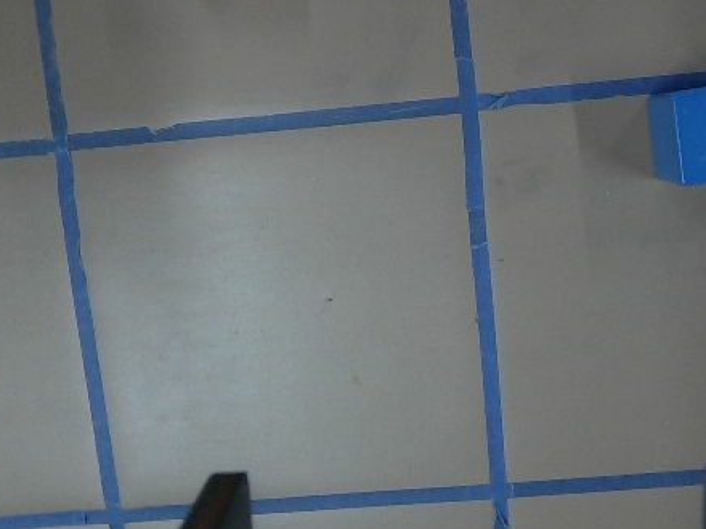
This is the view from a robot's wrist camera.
what is distance of point [701, 390] to the camera
Measure in inches. Leave out the unit.
17.3

Point [328, 327] is how far from the camera (inches)? Leave out the unit.
18.2

Quick one: depth of point [687, 499] (inches)? Leave out the unit.
17.8

Estimate the camera's range to point [143, 37]. Measure in inches. Leave out the unit.
17.5

Distance from point [687, 499] to point [701, 390] (inches)? Leave out the unit.
2.8

How much distance separates the camera from point [273, 36] (inches)? Leave out the unit.
17.1

Point [143, 37] is how far from point [328, 327] (inches)? Leave out the unit.
8.0

Tell me how far it is between point [331, 476] and point [273, 36]. Measure in inches. Leave out the unit.
10.7

